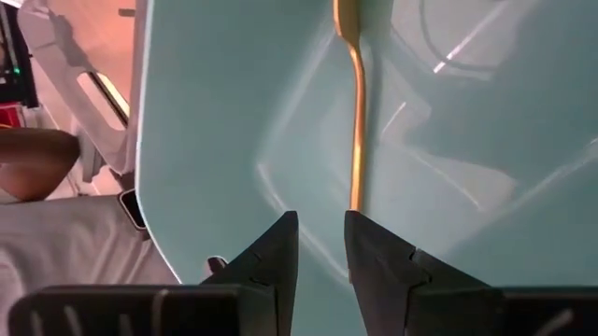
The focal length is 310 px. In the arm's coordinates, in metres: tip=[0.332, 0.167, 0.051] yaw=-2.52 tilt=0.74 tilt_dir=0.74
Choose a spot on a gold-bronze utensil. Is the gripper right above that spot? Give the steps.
Gold-bronze utensil: at (355, 131)
Where the gripper would land: (398, 171)
Gap right in the image: about -0.023 m
Gap up in the image: about 0.016 m
Image right, in the arm's axes = (cos(yaw), sin(yaw)) = (cos(-2.52), sin(-2.52)) = (-0.813, -0.582)
Image up, in the arm's axes = (-sin(yaw), cos(yaw)) = (0.582, -0.813)
Move = gap right * image right + gap up * image up = -0.023 * (-0.813, -0.582) + 0.016 * (0.582, -0.813) = (0.028, 0.000) m
New position = tip + move = (0.332, 0.167) + (0.028, 0.000) = (0.360, 0.167) m
Distance to move = sqrt(0.028^2 + 0.000^2) = 0.028 m
Lined up (within 0.02 m)? 0.028 >= 0.02, so no
